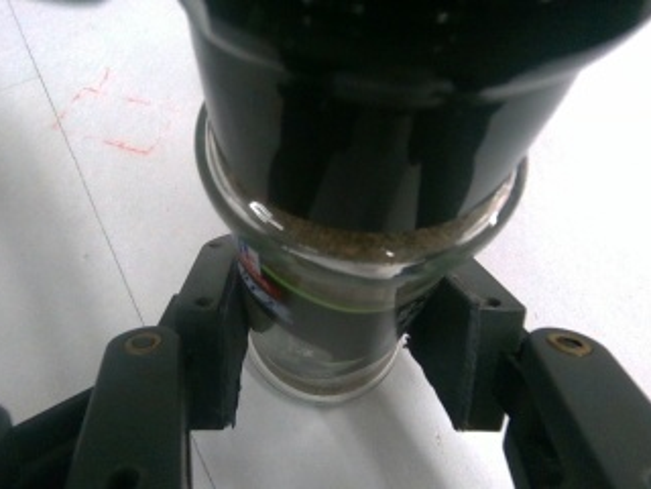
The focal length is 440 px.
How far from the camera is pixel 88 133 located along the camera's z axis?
157 millimetres

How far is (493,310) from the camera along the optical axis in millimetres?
69

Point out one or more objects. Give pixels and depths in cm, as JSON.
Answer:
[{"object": "small spice jar", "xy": [336, 327], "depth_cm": 5.7}]

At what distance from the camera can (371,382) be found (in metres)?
0.11

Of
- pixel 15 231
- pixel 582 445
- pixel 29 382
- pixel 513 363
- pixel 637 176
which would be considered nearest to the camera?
pixel 582 445

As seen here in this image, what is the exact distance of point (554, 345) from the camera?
66 millimetres

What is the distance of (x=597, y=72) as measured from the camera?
0.607ft

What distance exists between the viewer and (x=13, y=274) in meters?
0.13

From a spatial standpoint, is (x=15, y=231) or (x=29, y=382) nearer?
(x=29, y=382)

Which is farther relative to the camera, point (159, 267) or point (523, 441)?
point (159, 267)

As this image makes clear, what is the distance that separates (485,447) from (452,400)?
0.146 ft

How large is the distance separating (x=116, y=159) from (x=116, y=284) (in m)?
0.05

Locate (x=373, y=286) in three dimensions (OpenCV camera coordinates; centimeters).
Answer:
(0.5, 0.4, 4.7)

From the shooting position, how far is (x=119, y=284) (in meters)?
0.13

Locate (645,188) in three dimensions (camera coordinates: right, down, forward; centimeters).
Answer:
(10.7, -1.9, 15.6)

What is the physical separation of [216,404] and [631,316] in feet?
0.41

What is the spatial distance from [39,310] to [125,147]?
6.4cm

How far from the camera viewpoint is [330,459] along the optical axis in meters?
0.11
